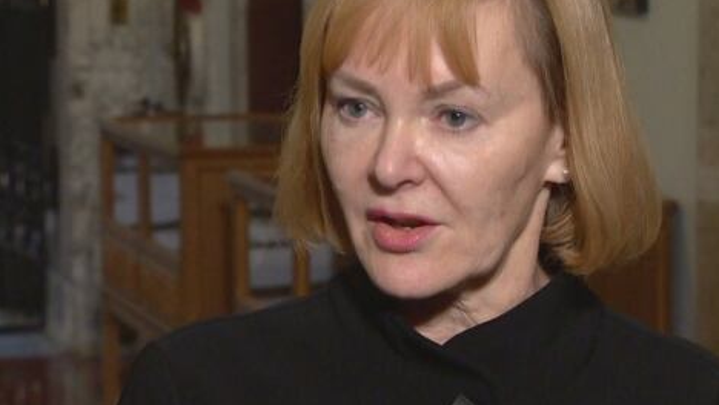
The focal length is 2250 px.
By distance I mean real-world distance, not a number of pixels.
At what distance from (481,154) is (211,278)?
5671 mm

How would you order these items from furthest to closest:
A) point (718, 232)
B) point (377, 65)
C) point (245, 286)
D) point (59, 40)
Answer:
point (59, 40), point (245, 286), point (718, 232), point (377, 65)

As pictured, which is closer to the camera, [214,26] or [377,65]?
[377,65]

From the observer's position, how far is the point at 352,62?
1799mm

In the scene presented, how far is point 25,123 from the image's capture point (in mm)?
11591

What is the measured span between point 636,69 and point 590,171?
11.5 ft

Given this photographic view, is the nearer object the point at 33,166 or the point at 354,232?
the point at 354,232

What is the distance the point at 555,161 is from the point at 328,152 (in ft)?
0.71

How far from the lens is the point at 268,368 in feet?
6.19

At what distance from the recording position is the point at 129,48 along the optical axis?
11040mm

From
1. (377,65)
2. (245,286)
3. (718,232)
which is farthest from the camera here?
(245,286)

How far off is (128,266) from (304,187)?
651 centimetres

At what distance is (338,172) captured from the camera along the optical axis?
1849 millimetres

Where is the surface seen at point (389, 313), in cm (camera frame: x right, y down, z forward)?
(3, 9, 190)

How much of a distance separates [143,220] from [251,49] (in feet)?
11.1

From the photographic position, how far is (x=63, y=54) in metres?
11.1

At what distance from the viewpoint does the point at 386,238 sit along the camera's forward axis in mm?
1819

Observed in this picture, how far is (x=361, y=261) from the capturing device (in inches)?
73.4

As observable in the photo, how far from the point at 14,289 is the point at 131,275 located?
3979 millimetres

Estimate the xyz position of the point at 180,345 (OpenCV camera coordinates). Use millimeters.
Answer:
(-149, 120, 1888)

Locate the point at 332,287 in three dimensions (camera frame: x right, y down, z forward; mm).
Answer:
(-23, 73, 1939)

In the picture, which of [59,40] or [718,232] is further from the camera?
[59,40]

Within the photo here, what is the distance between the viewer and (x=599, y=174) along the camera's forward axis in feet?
6.40
